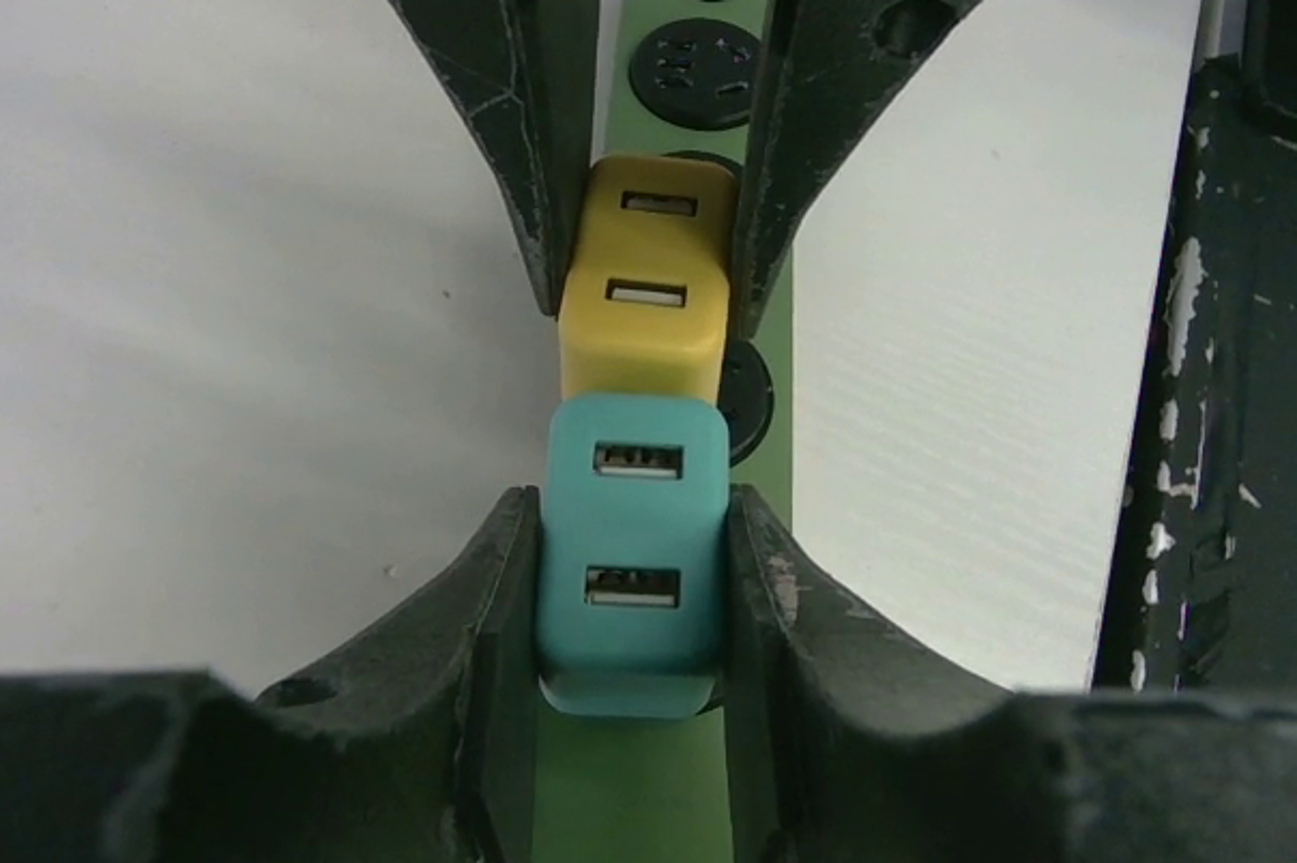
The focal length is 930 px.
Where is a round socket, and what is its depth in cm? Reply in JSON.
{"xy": [694, 54], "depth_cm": 22.9}
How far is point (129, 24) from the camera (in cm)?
25.7
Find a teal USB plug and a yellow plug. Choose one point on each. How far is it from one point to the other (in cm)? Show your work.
Teal USB plug: at (638, 447), depth ≈ 13.0 cm
Yellow plug: at (645, 301), depth ≈ 14.2 cm
Difference in the image plane ≈ 2.2 cm
Depth difference = 14.2 - 13.0 = 1.2 cm
Distance = sqrt(difference in the image plane^2 + depth difference^2) = sqrt(2.2^2 + 1.2^2) = 2.5 cm
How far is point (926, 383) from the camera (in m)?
0.233
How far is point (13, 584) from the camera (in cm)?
18.9
